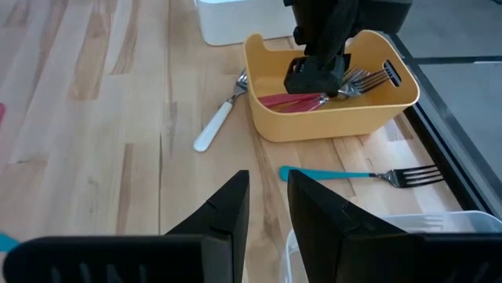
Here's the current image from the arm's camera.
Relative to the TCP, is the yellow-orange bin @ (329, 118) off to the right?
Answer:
Yes.
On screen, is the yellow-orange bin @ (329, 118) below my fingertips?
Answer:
No.
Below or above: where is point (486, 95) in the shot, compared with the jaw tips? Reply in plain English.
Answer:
Point (486, 95) appears above the jaw tips in the shot.
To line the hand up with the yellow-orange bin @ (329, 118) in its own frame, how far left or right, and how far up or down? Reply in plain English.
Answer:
The alignment correction needed for the yellow-orange bin @ (329, 118) in the tool frame is 80 mm to the right and 23 mm down.
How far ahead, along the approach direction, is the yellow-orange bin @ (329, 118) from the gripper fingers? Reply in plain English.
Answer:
The remaining forward travel before the fingers are even with the yellow-orange bin @ (329, 118) is 186 mm.
